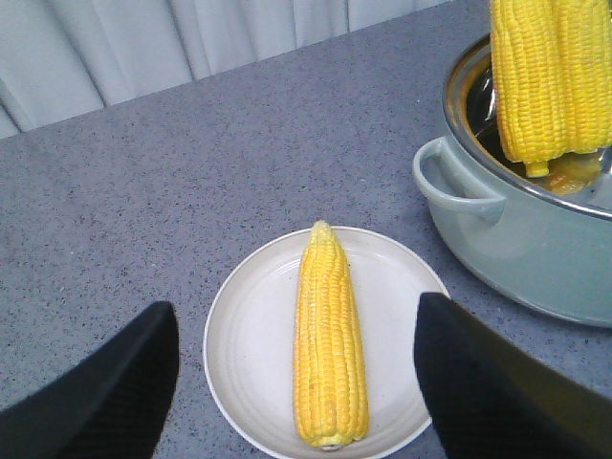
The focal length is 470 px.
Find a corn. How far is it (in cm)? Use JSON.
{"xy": [330, 396], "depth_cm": 31.0}
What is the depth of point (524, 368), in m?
0.081
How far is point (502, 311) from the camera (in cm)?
38.6
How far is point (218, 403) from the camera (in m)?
0.340
